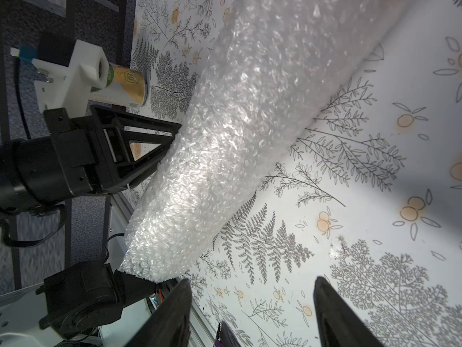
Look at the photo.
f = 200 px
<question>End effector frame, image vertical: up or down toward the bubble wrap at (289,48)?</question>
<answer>Up.</answer>
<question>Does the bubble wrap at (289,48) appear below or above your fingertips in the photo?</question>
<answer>Above.</answer>
